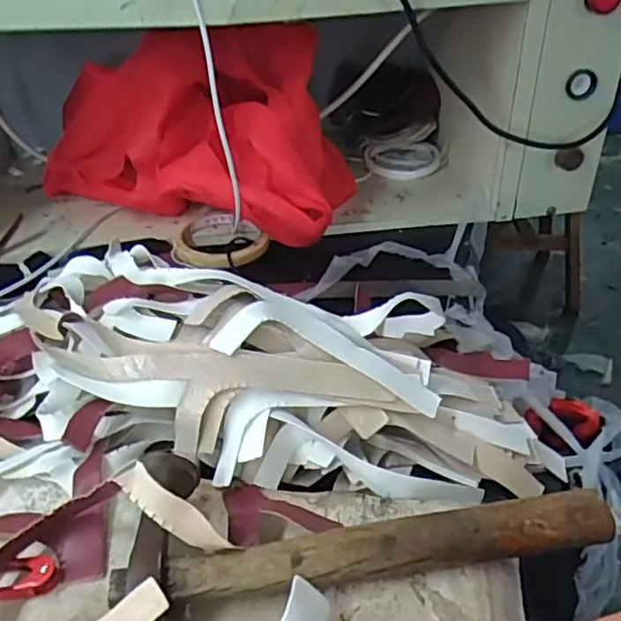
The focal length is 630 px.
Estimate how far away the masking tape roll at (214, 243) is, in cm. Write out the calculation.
Opposite edges: (172, 240), (270, 240)
Real size ~ 9.6 cm
Apparent size = 270 - 172 = 98 px
Depth = focal length * real size / apparent size = 630 * 9.6 / 98 = 61.7 cm
